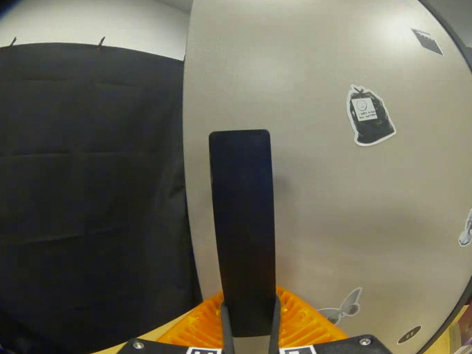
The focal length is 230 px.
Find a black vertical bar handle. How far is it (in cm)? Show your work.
Location: (241, 178)
Opposite edges: (215, 234), (273, 231)
Size in pixels = sqrt((273 - 215)^2 + (234 - 231)^2) = 58 px
Actual size ≈ 3.1 cm
Depth = focal length * actual size / size in pixels = 230 * 3.1 / 58 = 12.3 cm
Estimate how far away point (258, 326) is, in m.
0.118
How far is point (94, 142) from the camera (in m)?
0.768
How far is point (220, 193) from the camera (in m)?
0.112
